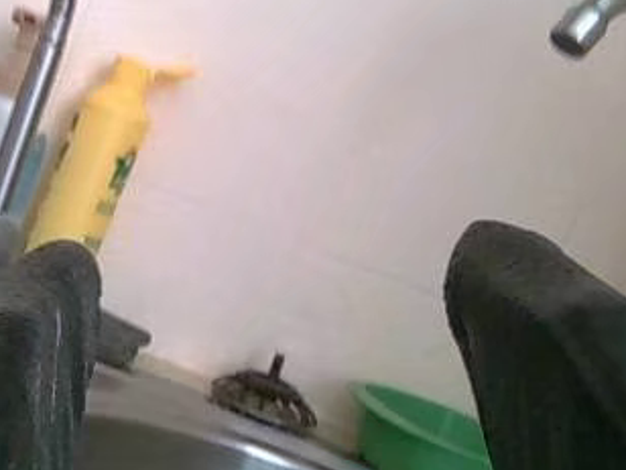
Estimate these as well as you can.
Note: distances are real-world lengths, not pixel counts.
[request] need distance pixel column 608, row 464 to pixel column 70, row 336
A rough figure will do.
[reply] 5 cm.
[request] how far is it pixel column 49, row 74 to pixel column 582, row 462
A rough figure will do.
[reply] 43 cm.
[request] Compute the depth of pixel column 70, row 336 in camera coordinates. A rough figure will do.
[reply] 8 cm.
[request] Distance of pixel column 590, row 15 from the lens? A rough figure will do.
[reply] 48 cm.
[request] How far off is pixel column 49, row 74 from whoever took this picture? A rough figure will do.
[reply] 45 cm.
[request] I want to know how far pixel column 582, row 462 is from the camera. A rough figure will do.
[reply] 7 cm.
